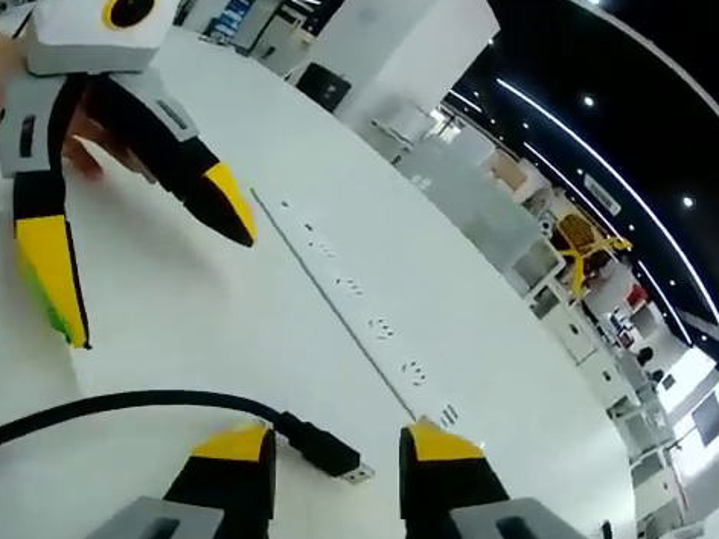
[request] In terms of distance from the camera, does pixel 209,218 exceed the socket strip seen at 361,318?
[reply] No.
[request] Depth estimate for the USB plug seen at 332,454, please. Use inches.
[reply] Approximately 4.8 in.
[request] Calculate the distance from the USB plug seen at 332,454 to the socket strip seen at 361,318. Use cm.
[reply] About 12.5 cm, straight-line.
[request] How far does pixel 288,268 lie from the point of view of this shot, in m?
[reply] Looks like 0.235 m.
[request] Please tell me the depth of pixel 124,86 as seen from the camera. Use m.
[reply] Estimated at 0.119 m.
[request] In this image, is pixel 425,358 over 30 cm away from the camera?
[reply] No.
